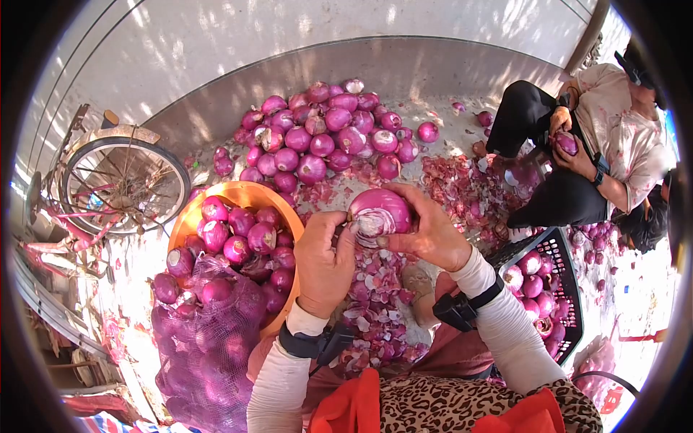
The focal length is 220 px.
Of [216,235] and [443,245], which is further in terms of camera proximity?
[216,235]

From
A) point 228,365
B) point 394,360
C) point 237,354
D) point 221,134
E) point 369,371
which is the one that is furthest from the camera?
point 221,134

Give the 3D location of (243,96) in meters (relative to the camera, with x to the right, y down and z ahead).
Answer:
(-0.421, -0.496, 0.734)

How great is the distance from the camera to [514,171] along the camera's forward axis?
0.817 m

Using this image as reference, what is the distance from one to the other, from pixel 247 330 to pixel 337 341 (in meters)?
0.308

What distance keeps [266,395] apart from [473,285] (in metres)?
0.310

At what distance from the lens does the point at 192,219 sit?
0.630m

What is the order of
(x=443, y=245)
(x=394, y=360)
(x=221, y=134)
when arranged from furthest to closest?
(x=221, y=134)
(x=394, y=360)
(x=443, y=245)

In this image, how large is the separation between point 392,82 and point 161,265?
54.65 inches

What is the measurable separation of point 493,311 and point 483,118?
3.344 ft

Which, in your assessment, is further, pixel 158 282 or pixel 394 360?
pixel 394 360

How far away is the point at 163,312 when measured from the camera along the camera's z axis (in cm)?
39.4

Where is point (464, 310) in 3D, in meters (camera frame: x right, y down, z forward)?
(0.154, 0.120, 0.240)

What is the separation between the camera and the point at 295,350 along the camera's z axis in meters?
0.230

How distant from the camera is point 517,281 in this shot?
1.609ft

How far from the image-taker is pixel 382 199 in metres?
0.259

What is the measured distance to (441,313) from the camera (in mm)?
252

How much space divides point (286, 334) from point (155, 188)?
117.5cm

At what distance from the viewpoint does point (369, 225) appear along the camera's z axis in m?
0.268

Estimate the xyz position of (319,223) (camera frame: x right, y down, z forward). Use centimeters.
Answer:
(-3.0, 0.6, 24.0)

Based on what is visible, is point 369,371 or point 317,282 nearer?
point 317,282

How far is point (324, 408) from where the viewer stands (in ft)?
0.750

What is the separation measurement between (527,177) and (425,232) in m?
0.970
